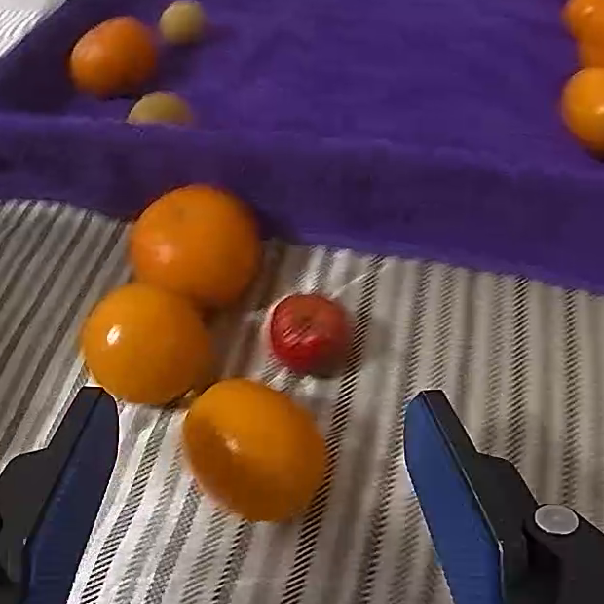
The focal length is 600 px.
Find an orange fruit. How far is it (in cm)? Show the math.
Position in the image: (255, 452)
Endpoints: (187, 412), (319, 487)
Apparent size = sqrt((319 - 187)^2 + (487 - 412)^2) = 152 px
Physical size: about 3.5 cm
Distance = focal length * physical size / apparent size = 600 * 3.5 / 152 = 13.8 cm
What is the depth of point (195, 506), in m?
0.144
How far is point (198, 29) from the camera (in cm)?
28.2
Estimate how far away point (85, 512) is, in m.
0.088
